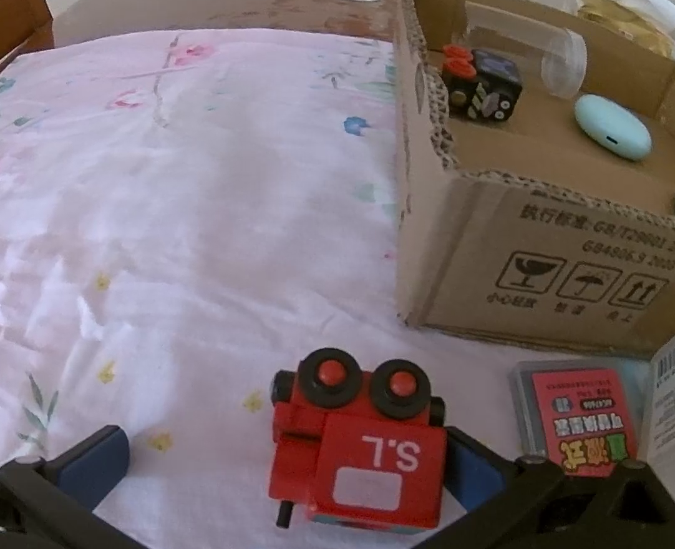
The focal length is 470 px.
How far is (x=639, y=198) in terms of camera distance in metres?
0.232

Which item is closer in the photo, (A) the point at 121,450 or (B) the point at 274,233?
(A) the point at 121,450

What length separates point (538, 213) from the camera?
0.403 ft

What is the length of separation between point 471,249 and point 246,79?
0.687ft

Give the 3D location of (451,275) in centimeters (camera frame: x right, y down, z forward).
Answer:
(3.7, 0.0, 14.8)

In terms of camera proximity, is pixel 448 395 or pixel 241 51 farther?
pixel 241 51

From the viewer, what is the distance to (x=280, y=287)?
0.180 metres

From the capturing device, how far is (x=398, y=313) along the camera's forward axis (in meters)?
0.176

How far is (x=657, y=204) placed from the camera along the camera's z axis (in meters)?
0.233

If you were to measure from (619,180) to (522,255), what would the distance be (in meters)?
0.162

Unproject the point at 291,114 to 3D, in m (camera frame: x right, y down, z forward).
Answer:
(-0.024, -0.092, 0.256)

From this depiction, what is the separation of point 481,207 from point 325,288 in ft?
0.256

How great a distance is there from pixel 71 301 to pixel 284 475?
112 millimetres

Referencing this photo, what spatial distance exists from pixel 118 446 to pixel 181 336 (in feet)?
0.162

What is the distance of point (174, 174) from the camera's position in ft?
0.702

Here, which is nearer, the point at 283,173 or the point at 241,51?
the point at 283,173

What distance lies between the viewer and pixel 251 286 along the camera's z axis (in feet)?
0.585

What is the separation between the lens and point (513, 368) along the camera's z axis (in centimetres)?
16.6

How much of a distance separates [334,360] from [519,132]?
0.197 metres

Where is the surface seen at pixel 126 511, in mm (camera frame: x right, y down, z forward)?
(-64, 73, 120)

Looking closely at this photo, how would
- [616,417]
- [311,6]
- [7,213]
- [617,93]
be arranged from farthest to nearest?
[311,6]
[617,93]
[7,213]
[616,417]

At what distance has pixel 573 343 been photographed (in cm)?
17.2

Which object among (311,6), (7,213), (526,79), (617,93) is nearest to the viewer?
(7,213)
